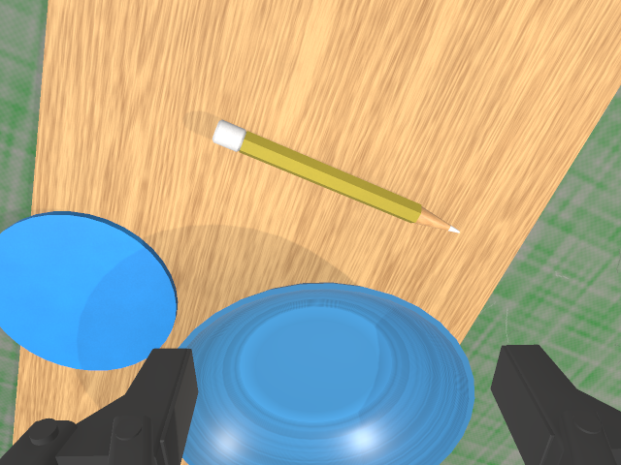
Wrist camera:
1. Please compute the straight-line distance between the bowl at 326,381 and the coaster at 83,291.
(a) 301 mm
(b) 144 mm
b
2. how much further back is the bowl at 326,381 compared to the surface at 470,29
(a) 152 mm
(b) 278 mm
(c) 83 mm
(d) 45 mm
c
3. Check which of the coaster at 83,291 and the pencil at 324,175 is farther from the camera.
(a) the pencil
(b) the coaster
b
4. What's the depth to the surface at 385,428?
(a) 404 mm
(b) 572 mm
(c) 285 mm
c
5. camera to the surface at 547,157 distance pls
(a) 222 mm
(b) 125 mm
a
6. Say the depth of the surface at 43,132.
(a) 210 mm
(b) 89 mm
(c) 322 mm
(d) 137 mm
a
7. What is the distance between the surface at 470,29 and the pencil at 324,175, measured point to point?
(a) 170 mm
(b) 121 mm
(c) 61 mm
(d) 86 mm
d
